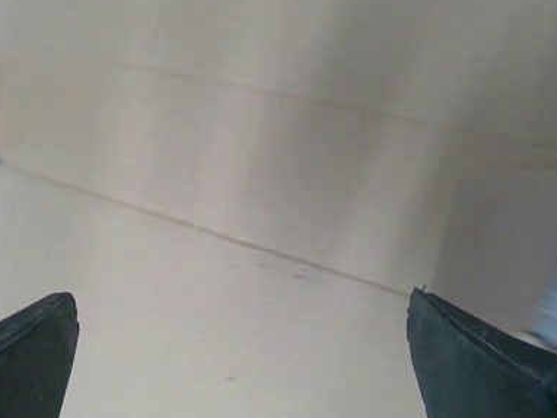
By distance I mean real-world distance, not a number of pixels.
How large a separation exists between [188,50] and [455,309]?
0.477ft

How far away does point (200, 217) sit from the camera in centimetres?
23.8

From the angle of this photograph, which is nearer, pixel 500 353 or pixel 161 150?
pixel 500 353

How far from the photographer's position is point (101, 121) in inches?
9.80

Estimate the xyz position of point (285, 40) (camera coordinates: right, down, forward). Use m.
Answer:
(0.002, -0.059, 0.204)

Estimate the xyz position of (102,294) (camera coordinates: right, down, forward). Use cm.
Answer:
(-8.6, 4.2, 27.5)

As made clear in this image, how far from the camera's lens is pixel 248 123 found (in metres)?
0.218

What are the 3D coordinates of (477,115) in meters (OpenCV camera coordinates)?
(0.062, -0.029, 0.183)

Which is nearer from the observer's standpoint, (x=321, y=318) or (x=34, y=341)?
(x=34, y=341)

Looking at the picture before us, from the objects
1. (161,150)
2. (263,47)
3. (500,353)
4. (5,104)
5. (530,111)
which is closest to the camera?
(500,353)

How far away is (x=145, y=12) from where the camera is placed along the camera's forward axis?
22.5cm

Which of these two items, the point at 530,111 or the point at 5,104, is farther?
the point at 5,104

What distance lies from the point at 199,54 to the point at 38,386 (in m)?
0.142

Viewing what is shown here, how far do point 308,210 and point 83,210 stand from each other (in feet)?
0.378

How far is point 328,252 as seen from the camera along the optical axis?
216 millimetres

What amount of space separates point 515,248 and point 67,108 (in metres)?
0.193

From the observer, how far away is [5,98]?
27.2 centimetres

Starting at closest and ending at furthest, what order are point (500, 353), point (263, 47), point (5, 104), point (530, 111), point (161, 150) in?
point (500, 353)
point (530, 111)
point (263, 47)
point (161, 150)
point (5, 104)

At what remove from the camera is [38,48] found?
0.835ft

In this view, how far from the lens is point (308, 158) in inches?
8.29

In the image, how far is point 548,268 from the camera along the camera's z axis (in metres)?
0.184

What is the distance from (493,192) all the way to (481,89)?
0.033 metres

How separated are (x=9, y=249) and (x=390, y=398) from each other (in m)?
0.210
